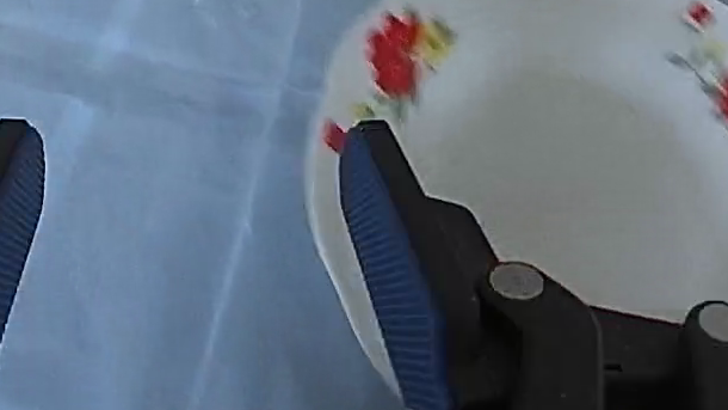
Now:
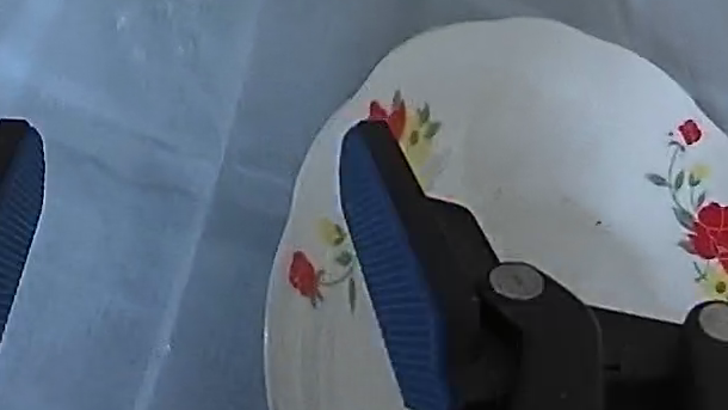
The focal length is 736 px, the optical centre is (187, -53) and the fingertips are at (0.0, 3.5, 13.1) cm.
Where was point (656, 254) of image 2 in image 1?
[685, 123]
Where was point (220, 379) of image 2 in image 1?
[293, 249]
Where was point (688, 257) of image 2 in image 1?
[718, 123]
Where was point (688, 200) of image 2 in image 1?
[712, 75]
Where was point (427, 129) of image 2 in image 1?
[444, 35]
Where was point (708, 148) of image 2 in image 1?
[719, 24]
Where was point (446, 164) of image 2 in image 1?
[467, 62]
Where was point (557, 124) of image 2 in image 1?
[573, 22]
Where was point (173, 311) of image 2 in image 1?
[250, 200]
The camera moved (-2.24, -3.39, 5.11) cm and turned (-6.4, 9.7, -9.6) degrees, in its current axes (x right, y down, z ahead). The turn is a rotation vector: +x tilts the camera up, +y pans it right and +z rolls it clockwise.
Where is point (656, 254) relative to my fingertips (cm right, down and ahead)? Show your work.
In image 1: (685, 123)
Lens distortion: too large to triangulate
Depth by eye ~ 17.6 cm
Right of the camera ~ 14.3 cm
Down from the camera ~ 9.3 cm
Offset = (right, down, depth) - fingertips = (14.3, 9.3, 17.6) - (0.0, 3.5, 13.1) = (14.3, 5.8, 4.5) cm
Between the fingers? no
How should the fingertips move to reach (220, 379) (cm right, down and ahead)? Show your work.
In image 1: (293, 249)
Lens distortion: too large to triangulate
Depth by eye ~ 14.1 cm
Right of the camera ~ 0.7 cm
Down from the camera ~ 9.4 cm
Offset = (right, down, depth) - fingertips = (0.7, 9.4, 14.1) - (0.0, 3.5, 13.1) = (0.7, 5.9, 1.0) cm
Between the fingers? no
